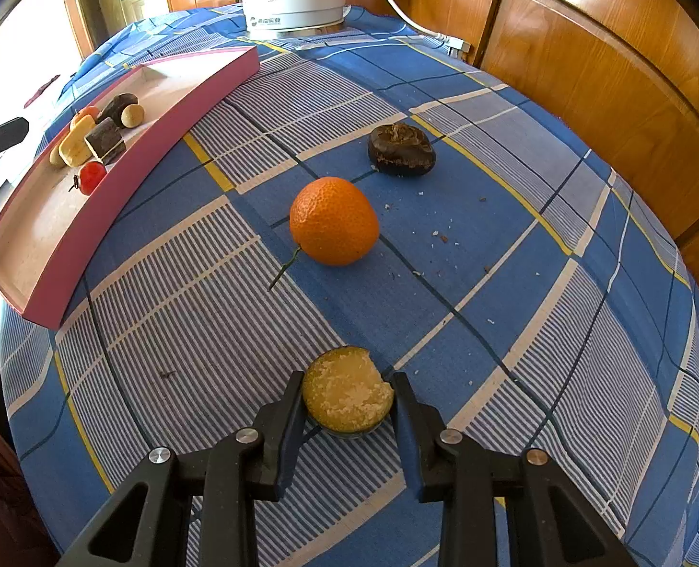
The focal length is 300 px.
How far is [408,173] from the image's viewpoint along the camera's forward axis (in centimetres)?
17.3

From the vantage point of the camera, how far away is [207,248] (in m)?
0.14

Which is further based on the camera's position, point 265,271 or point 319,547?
point 265,271

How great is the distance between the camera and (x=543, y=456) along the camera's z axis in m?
0.06

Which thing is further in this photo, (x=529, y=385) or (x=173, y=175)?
(x=173, y=175)

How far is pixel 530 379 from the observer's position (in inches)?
5.05

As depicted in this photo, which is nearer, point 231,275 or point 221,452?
point 221,452

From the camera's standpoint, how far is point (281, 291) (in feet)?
0.46

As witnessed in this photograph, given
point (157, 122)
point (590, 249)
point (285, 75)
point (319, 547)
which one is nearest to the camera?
point (319, 547)

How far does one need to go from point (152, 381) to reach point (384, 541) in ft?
0.42

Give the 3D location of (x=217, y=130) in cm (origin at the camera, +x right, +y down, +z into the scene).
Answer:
(-10.1, -12.1, 19.0)

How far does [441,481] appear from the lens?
0.06m

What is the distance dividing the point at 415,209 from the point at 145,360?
170 millimetres

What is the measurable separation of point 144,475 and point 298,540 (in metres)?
0.08

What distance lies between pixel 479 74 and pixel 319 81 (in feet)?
0.71

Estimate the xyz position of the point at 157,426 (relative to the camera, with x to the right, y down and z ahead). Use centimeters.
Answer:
(-8.9, 6.4, 10.2)

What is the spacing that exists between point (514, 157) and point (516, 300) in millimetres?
138

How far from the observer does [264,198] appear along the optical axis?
0.535ft

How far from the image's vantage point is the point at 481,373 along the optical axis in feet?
0.42

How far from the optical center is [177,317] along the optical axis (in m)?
0.13

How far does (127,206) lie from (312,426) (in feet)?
0.59

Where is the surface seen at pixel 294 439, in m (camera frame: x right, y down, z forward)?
(-0.018, 0.050, 0.084)

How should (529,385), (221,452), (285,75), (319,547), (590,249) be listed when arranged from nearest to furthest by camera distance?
1. (221,452)
2. (319,547)
3. (529,385)
4. (590,249)
5. (285,75)
